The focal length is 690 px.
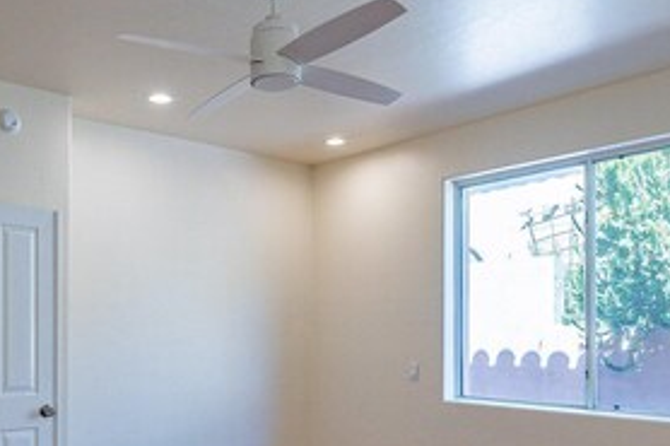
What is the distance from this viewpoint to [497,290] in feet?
16.0

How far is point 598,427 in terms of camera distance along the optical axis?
4.10 metres

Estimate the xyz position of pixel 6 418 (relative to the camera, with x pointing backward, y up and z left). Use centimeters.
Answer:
(-346, -106, 181)

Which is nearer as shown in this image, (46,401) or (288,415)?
(46,401)

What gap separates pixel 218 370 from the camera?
504 centimetres

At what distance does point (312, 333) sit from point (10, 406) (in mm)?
2756

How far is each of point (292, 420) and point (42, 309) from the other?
8.24ft

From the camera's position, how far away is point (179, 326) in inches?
191

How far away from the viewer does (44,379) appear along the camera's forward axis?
12.1ft

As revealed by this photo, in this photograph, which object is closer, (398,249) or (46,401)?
(46,401)

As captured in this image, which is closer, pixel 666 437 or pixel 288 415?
pixel 666 437

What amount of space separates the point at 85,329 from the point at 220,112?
1.65 metres

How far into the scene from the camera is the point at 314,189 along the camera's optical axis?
5932mm

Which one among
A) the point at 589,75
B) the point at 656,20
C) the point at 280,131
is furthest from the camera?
the point at 280,131

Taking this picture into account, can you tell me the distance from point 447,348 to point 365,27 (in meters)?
2.93

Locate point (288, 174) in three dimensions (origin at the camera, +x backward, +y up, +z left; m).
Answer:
(-5.77, 0.37, 0.42)

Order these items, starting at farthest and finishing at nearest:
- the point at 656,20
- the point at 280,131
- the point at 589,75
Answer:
the point at 280,131 → the point at 589,75 → the point at 656,20

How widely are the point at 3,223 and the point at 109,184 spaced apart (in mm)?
1018

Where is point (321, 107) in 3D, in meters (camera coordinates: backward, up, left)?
(-4.42, 0.68, 0.11)

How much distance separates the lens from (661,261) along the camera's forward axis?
413 centimetres

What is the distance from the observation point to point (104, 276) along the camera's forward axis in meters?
4.45

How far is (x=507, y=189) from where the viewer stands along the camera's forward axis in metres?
4.93

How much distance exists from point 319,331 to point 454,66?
258 centimetres
